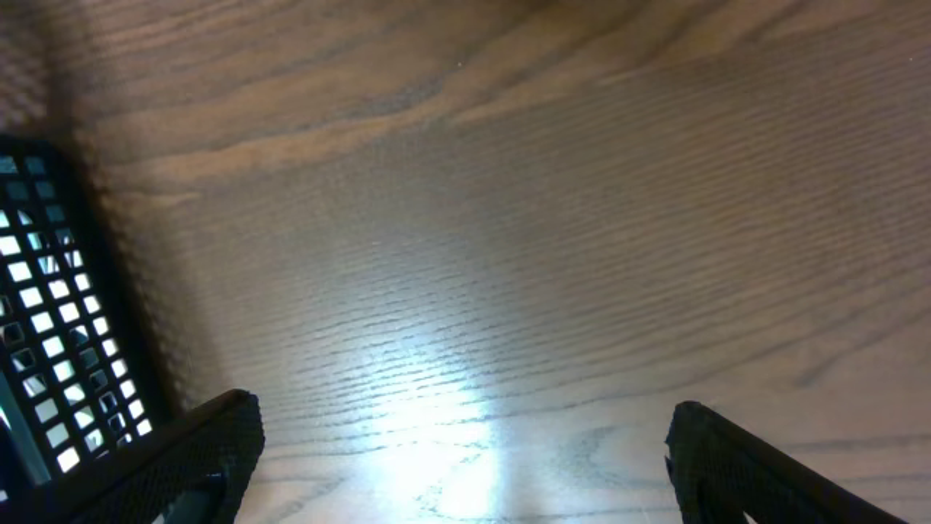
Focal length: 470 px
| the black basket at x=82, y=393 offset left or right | left: 181 mm |
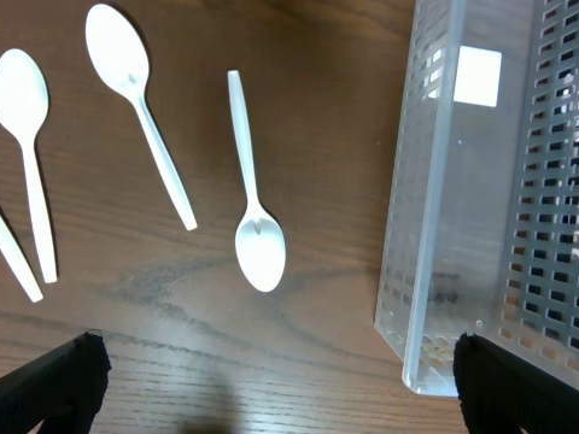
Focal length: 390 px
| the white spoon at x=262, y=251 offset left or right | left: 11 mm |
